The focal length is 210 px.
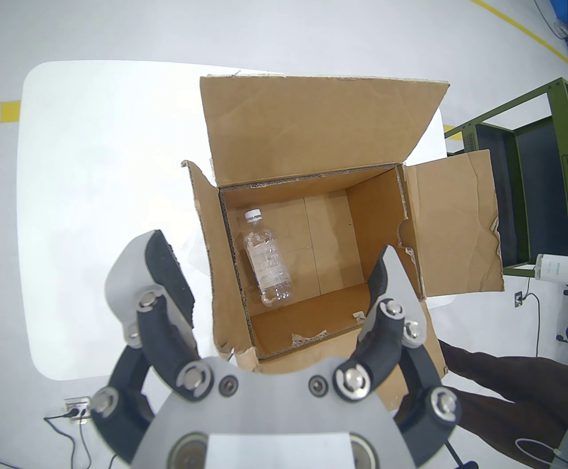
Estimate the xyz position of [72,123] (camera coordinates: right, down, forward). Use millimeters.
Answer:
(-375, -208, 360)

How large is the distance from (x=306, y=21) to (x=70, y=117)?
1.476 meters

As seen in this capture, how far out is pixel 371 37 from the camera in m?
1.324

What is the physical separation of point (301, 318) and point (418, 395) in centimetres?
31.4

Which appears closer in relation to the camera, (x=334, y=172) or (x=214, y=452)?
(x=214, y=452)

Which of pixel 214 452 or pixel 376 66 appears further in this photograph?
pixel 376 66

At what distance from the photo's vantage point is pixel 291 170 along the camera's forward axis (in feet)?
0.952

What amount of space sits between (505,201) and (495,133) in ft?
1.112

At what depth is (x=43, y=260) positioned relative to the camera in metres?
0.343

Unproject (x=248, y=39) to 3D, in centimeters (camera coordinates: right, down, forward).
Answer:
(-14.9, -106.9, 109.6)

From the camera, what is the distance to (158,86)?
401 mm

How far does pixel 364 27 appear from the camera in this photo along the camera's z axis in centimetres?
131.3

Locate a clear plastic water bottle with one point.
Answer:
(268, 262)

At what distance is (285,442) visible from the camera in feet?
0.144

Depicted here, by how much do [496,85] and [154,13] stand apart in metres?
2.759

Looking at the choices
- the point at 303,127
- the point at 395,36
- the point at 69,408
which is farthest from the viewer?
the point at 395,36

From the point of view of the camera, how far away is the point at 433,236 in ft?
1.128

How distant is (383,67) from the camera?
1334mm
